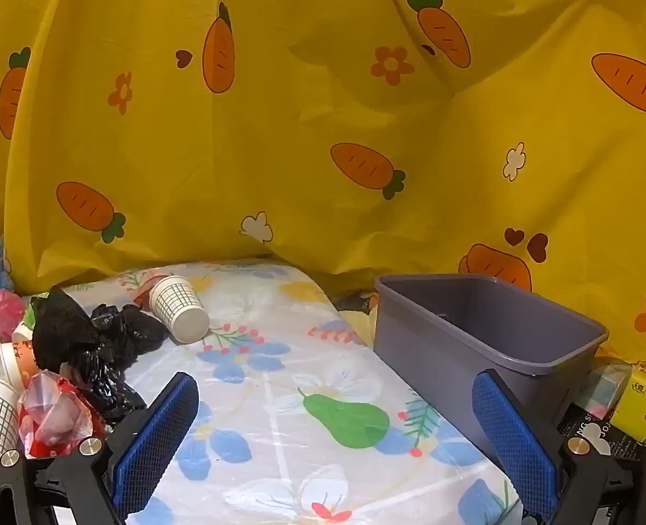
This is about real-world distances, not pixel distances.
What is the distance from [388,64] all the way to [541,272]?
1.553 feet

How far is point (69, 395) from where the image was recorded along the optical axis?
0.616 ft

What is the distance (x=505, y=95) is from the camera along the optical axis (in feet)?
1.602

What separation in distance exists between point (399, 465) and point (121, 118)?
66.6cm

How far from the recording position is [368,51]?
540 millimetres

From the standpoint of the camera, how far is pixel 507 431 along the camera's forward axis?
72 millimetres

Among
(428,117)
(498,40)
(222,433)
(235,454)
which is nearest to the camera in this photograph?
(235,454)

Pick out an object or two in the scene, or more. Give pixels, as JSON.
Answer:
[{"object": "grey bin", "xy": [486, 336]}]

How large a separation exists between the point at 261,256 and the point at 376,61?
44.2 centimetres

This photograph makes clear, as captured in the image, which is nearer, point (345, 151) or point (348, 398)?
point (348, 398)

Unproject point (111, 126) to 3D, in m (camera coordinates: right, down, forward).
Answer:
(-0.394, -0.261, 0.496)

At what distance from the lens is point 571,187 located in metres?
0.405

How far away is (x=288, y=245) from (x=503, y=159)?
42.7 centimetres

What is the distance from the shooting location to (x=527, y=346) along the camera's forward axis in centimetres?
39.7

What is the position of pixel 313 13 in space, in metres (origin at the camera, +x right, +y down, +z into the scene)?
(-0.021, -0.478, 0.510)

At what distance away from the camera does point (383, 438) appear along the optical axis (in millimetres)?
250

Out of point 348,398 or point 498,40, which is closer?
point 348,398

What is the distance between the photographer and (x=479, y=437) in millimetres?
232
